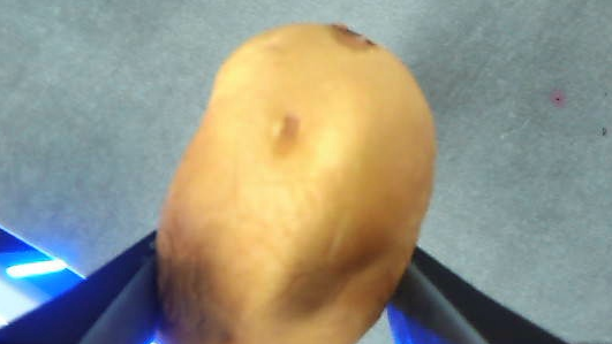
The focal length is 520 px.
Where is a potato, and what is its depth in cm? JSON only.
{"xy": [296, 203], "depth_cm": 8.3}
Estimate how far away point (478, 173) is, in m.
0.34
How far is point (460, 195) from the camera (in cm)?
33.7
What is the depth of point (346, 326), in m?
0.10
